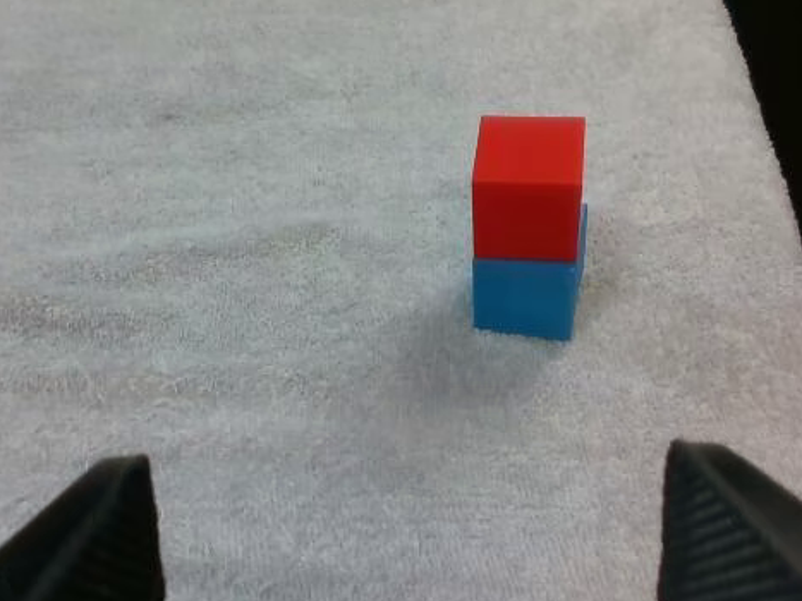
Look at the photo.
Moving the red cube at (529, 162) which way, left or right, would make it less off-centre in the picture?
Left.
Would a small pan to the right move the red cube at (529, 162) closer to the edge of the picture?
No.
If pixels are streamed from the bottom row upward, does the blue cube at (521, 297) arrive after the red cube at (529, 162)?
No.
